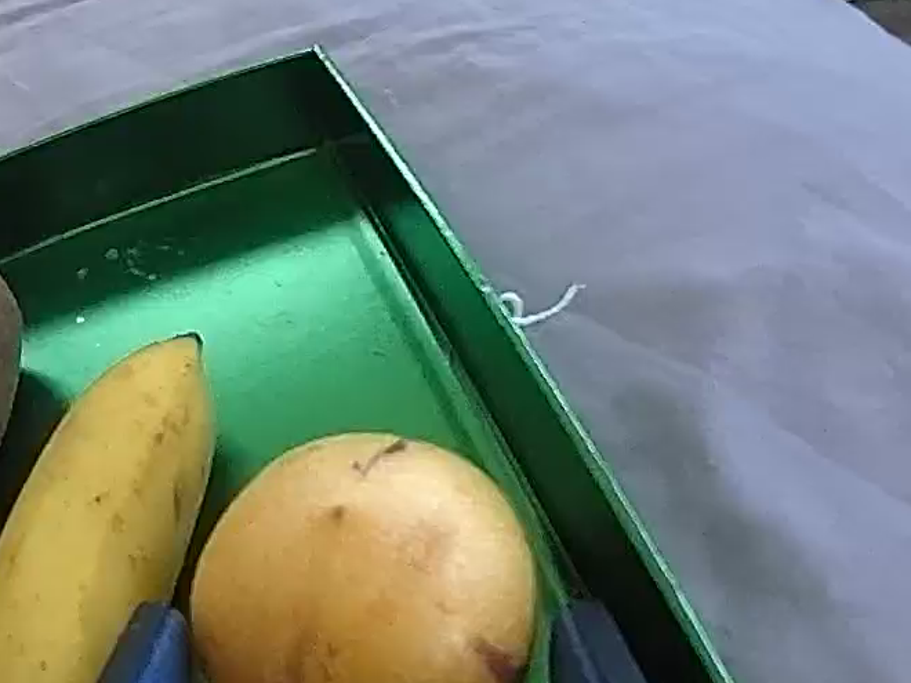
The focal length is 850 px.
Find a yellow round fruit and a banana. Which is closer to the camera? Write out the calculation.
Yellow round fruit: at (365, 603), depth ≈ 9.5 cm
Banana: at (104, 576), depth ≈ 12.8 cm
Compare the depths: 9.5 < 12.8
Closer to the camera: yellow round fruit
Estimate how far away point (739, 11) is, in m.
0.288
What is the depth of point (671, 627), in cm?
10.9
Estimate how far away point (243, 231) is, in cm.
22.0
